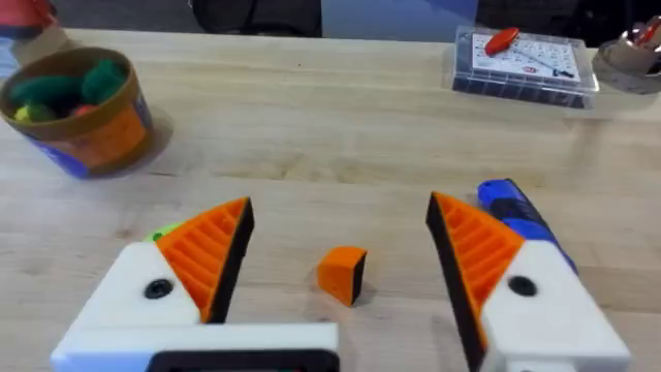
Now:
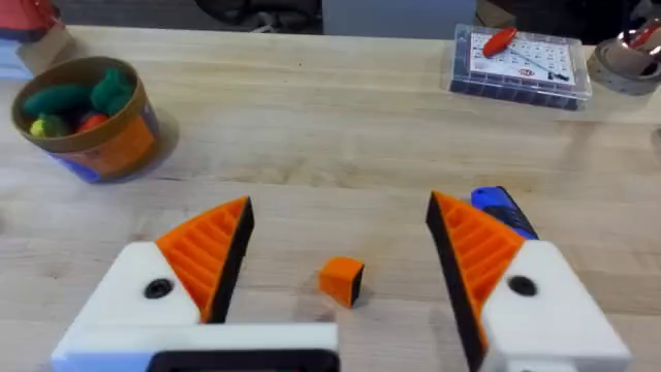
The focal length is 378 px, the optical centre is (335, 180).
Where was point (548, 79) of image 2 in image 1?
[553, 76]
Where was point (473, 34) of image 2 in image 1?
[475, 35]
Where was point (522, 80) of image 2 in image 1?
[526, 76]
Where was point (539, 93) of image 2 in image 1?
[544, 90]
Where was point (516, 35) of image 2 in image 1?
[518, 35]
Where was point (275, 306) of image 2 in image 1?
[269, 304]
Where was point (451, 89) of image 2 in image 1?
[454, 87]
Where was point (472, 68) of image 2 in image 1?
[475, 66]
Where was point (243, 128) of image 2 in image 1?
[239, 125]
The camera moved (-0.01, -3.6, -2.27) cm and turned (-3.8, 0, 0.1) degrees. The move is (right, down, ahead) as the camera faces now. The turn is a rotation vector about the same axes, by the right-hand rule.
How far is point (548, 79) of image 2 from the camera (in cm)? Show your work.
In image 1: (553, 76)
Lens distortion: small
With the camera's turn undone = (553, 76) rotated by (3.8, 0, -0.1) degrees = (557, 48)
Parallax in y = 48 − 79 = -31 px
Pixels from centre = 48 − 180 = -132 px
Depth = (focal length × move down − pixels from centre × move ahead) ÷ parallax = (378 × (-3.6) − (-132) × (-2.27)) ÷ (-31) = (-1360.8 − 299.64) ÷ (-31) = -1660.44 ÷ (-31) = 53.6 cm
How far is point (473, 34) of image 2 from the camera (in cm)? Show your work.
In image 1: (475, 35)
Lens distortion: small
With the camera's turn undone = (475, 35) rotated by (3.8, 0, -0.1) degrees = (479, 5)
Parallax in y = 5 − 34 = -29 px
Pixels from centre = 5 − 180 = -175 px
Depth = (focal length × move down − pixels from centre × move ahead) ÷ parallax = (378 × (-3.6) − (-175) × (-2.27)) ÷ (-29) = (-1360.8 − 397.25) ÷ (-29) = -1758.05 ÷ (-29) = 60.6 cm
